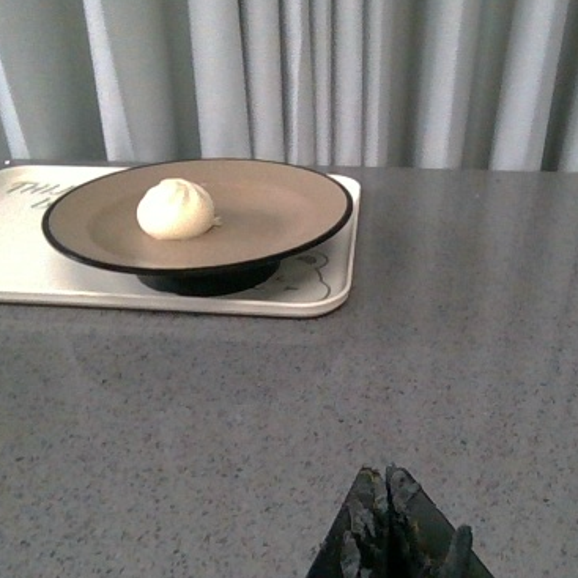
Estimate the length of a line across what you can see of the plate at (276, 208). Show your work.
Physical size ≈ 21.8 cm
Edge pixels: (43, 230), (352, 206)
Apparent size = √((352 - 43)² + (230 - 206)²) = 310 px
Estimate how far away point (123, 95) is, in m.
0.680
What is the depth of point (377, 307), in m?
0.442
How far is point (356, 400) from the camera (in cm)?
35.3
